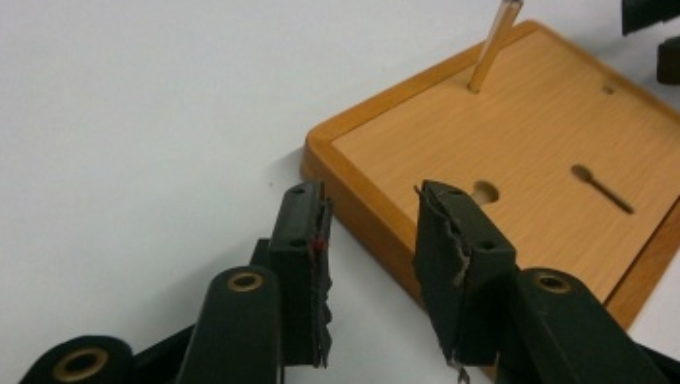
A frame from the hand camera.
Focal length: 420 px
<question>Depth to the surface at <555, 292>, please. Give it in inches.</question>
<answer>approx. 2.7 in</answer>
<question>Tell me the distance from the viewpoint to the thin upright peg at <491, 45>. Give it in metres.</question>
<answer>approx. 0.172 m</answer>
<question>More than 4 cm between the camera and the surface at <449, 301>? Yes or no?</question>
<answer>yes</answer>
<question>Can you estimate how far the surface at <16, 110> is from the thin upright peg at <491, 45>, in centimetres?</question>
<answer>approx. 19.1 cm</answer>
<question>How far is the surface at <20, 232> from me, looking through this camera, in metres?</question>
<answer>approx. 0.135 m</answer>
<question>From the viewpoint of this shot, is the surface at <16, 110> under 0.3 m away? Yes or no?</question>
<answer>yes</answer>
